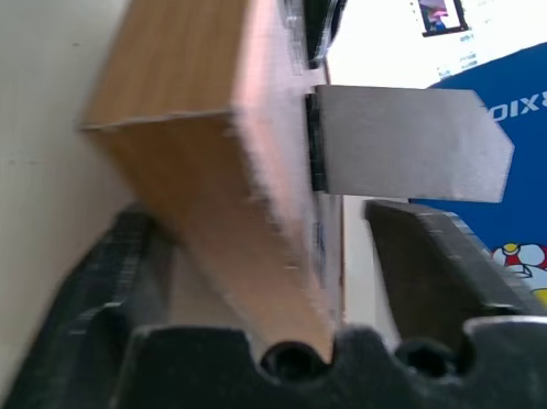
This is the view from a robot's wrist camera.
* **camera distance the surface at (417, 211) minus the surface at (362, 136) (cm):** -3.9
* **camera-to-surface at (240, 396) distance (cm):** 5.4
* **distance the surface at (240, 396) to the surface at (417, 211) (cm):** 5.5
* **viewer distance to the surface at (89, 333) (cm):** 6.5
